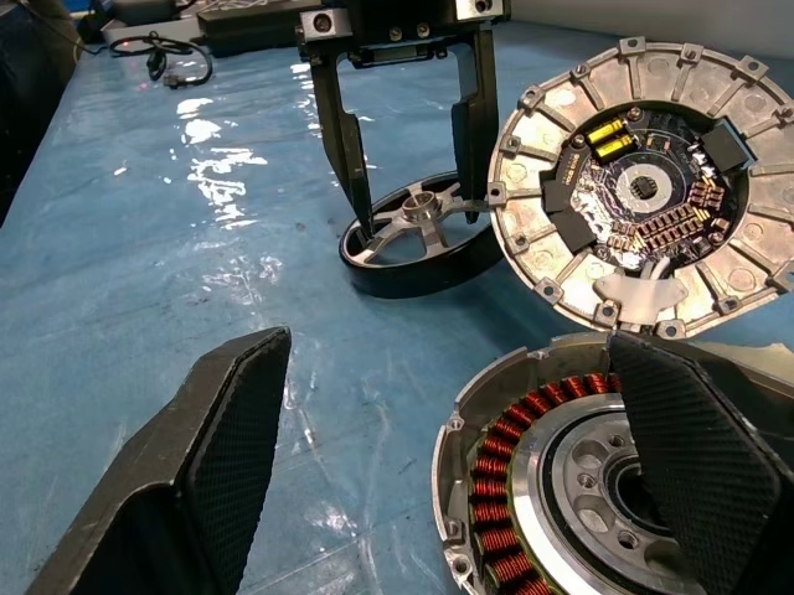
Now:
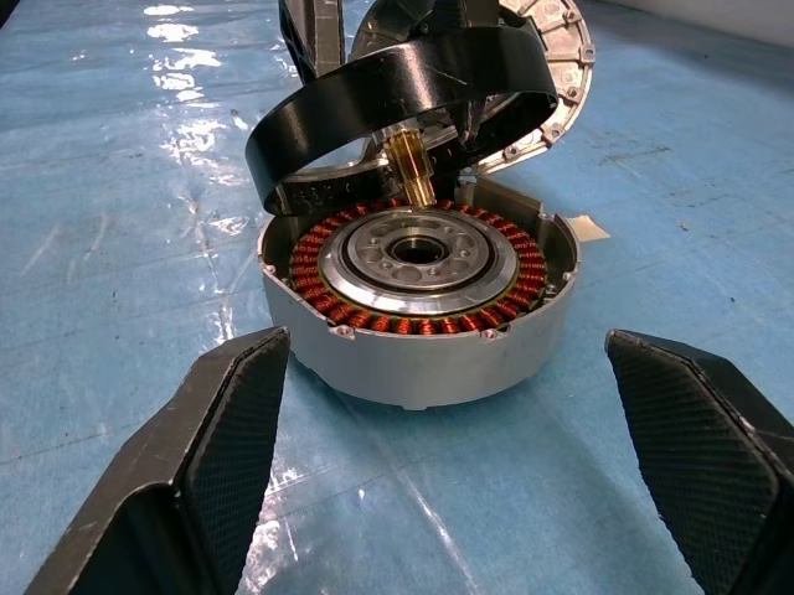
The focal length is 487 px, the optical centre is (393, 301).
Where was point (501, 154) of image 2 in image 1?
[713, 307]
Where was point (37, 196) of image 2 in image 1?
[96, 374]
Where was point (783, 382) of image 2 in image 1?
out of view
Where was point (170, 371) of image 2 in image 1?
out of view
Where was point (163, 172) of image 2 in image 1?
[236, 324]
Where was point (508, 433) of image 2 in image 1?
out of view
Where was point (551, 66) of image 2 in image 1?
[762, 184]
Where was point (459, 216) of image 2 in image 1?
hidden
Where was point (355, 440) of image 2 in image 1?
out of view
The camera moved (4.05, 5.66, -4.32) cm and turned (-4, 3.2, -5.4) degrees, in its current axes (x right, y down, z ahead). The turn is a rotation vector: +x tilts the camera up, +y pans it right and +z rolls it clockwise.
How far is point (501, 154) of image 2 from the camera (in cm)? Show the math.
Same point in image 1: (713, 307)
Lens distortion: small
With the camera's turn undone = (713, 307) rotated by (4, -3.2, 5.4) degrees = (675, 301)
Shift in x = 675 - 501 = 174 px
Pixels from centre = 675 - 393 = 282 px
Depth = (focal length * move right - pixels from centre * move ahead) / shift = (487 * 4.05 - 282 * (-4.32)) / 174 = (1972.35 - (-1218.24)) / 174 = 3190.59 / 174 = 18.3 cm
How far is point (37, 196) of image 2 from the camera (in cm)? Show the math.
Same point in image 1: (96, 374)
Lens distortion: small
With the camera's turn undone = (96, 374) rotated by (4, -3.2, 5.4) degrees = (55, 311)
Shift in y = 311 - 196 = 115 px
Pixels from centre = 311 - 301 = 10 px
Depth = (focal length * move down - pixels from centre * move ahead) / shift = (487 * 5.66 - 10 * (-4.32)) / 115 = (2756.42 - (-43.2)) / 115 = 2799.62 / 115 = 24.3 cm
